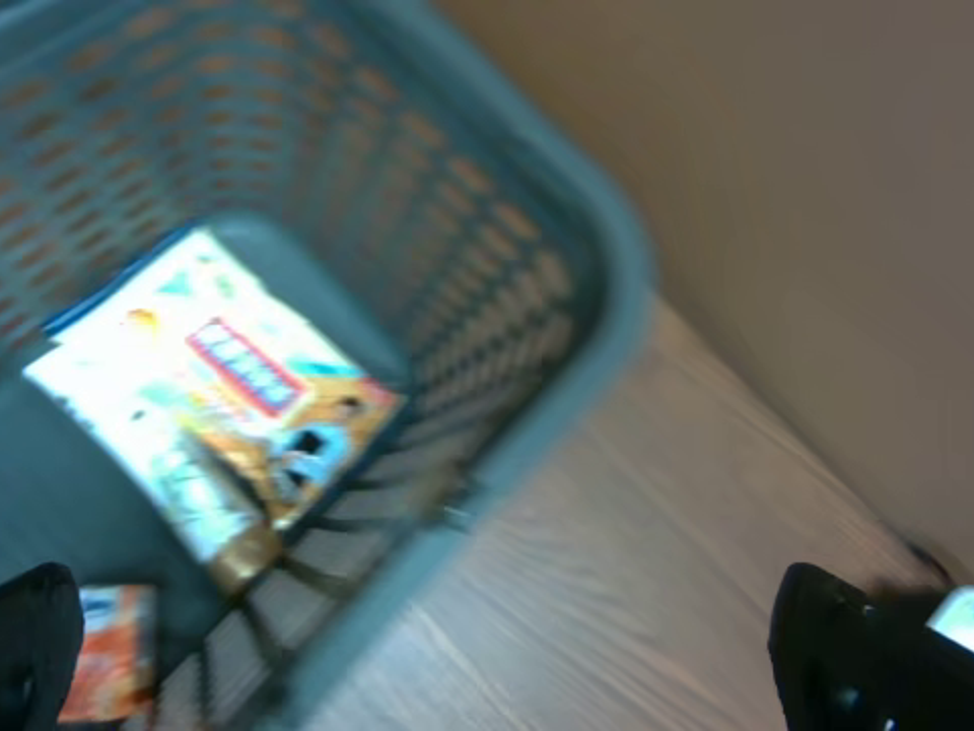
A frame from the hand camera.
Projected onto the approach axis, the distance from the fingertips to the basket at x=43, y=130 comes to 27.3 centimeters.
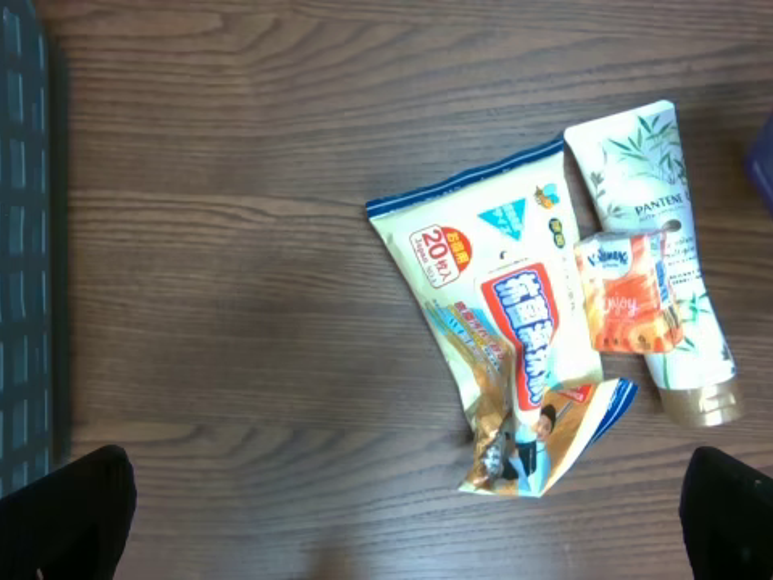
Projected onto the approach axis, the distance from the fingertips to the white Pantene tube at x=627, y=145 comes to 28.1 centimeters.
